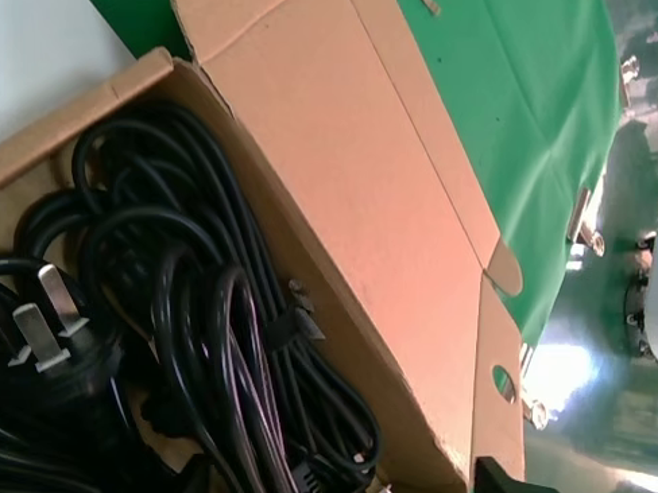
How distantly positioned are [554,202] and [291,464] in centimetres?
40.5

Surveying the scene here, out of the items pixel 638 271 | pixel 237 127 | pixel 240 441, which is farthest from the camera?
pixel 638 271

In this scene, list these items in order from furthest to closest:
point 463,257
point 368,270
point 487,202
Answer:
point 487,202 > point 463,257 > point 368,270

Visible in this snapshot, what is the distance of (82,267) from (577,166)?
0.530m

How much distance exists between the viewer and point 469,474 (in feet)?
0.851

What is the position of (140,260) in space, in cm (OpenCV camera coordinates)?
(-6.4, 0.5, 17.8)

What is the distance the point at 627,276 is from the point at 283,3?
3.541 m

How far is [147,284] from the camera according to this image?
7.01 inches

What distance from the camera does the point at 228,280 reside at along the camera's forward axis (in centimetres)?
15.0

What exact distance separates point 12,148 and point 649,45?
489.1 cm

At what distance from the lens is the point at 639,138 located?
3.723 meters

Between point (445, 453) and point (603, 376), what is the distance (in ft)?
10.010

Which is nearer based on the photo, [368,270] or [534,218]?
[368,270]

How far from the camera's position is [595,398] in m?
2.777

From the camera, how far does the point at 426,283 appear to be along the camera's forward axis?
281 mm

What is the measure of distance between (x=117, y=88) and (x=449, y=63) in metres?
0.299

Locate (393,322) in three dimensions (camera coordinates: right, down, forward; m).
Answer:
(0.028, 0.034, 0.236)

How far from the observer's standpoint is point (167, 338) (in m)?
0.142

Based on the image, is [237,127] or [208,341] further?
[237,127]

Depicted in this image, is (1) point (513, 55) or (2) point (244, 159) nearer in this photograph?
(2) point (244, 159)

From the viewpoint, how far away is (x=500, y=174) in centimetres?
44.2

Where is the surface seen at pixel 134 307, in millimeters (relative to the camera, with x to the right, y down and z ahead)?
(-67, 21, 179)

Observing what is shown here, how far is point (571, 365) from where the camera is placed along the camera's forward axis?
259.4 cm
